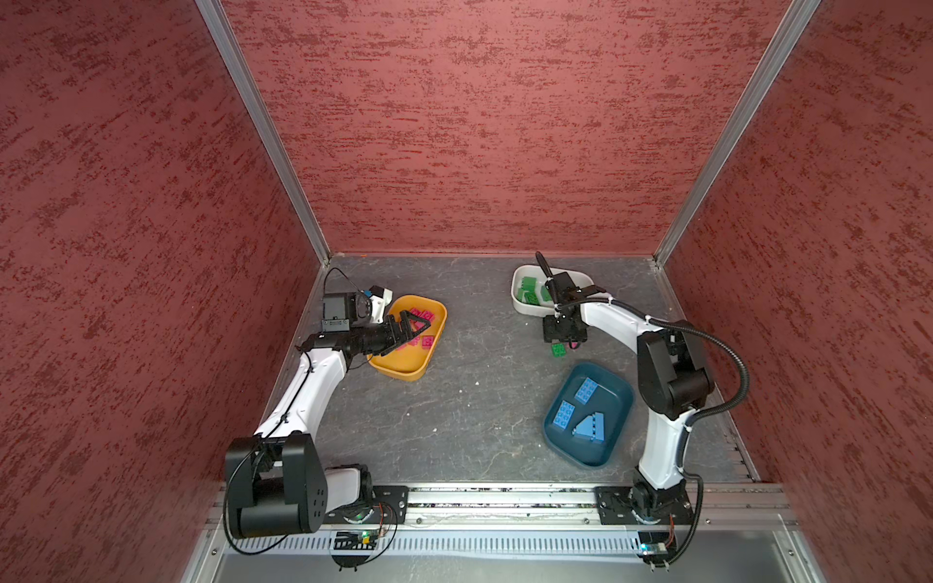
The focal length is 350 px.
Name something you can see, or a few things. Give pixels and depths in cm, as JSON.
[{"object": "green long brick", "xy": [526, 296], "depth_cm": 111.8}, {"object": "teal plastic bin", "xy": [613, 396], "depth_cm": 91.5}, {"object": "aluminium front rail", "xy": [747, 505], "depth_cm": 76.8}]
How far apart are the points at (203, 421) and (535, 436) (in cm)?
71.7
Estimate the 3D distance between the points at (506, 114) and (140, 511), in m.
1.078
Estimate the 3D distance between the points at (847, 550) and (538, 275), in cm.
88.1
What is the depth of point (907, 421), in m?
0.554
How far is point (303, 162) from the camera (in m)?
1.012
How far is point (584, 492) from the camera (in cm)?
78.7
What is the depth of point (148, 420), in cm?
59.9
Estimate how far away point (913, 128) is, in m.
0.553
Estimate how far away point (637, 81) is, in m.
0.844
